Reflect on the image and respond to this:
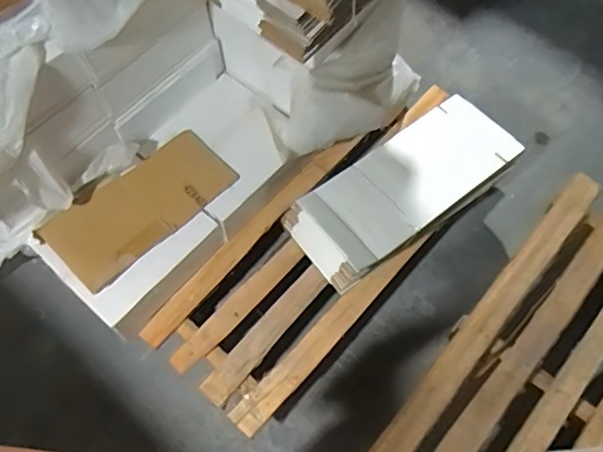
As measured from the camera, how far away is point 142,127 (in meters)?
1.25

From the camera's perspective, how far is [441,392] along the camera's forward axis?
115.7 centimetres

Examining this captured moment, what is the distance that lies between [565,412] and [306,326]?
1.879 ft

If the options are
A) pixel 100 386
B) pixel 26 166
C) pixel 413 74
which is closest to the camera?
pixel 26 166

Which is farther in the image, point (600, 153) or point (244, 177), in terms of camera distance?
point (600, 153)

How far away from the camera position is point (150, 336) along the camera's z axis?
1.21 metres

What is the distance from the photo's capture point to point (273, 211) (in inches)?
52.75

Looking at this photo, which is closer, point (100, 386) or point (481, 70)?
point (100, 386)

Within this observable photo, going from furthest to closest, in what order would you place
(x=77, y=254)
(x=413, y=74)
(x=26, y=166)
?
(x=413, y=74)
(x=77, y=254)
(x=26, y=166)

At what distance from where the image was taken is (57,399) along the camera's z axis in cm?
132.5

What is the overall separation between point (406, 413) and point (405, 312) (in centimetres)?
27.4

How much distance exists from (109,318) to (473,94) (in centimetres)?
116.8

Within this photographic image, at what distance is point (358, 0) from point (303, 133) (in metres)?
0.36

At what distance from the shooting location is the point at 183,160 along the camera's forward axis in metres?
1.28

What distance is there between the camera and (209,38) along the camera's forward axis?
125.7 centimetres

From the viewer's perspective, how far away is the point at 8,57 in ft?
3.21

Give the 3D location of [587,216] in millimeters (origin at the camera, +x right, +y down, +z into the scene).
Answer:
(694, -23, 1304)

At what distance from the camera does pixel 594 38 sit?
64.31 inches

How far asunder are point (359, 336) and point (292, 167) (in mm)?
445

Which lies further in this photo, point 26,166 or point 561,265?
point 561,265

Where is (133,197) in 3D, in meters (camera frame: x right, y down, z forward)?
(-0.385, -0.066, 1.235)

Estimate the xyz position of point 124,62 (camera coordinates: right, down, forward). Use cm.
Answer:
(-37.2, -34.3, 113.1)

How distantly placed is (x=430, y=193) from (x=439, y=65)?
529 mm
